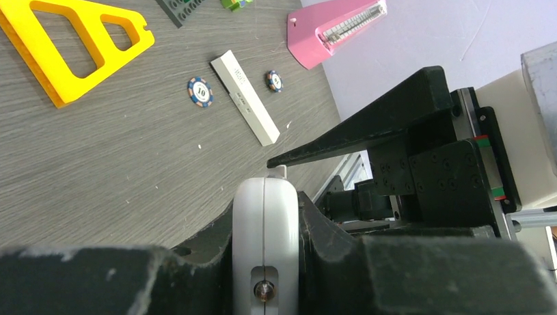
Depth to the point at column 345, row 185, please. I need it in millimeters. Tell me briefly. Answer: Looks like 743 mm.
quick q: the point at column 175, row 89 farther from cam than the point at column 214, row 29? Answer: no
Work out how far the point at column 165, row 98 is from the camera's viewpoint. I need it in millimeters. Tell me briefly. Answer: 340 mm or so.
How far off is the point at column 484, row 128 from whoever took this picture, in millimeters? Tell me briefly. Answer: About 138 mm.
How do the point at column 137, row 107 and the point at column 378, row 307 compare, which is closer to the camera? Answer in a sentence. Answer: The nearer one is the point at column 378, row 307.
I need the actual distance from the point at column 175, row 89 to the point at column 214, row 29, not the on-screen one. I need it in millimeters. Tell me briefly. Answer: Straight line: 140 mm.
